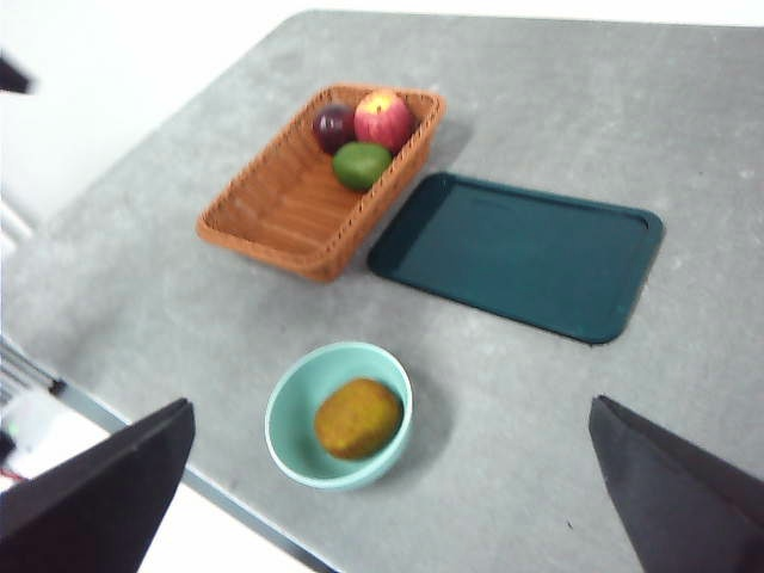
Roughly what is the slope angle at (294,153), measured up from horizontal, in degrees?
71°
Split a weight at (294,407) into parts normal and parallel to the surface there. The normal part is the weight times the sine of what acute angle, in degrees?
24°
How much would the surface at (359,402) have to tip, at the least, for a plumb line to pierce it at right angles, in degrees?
4°
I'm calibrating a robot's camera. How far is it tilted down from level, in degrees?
49°
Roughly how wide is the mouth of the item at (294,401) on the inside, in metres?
0.112 m
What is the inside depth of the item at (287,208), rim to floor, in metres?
0.054 m
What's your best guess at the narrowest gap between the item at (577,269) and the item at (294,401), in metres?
0.103 m
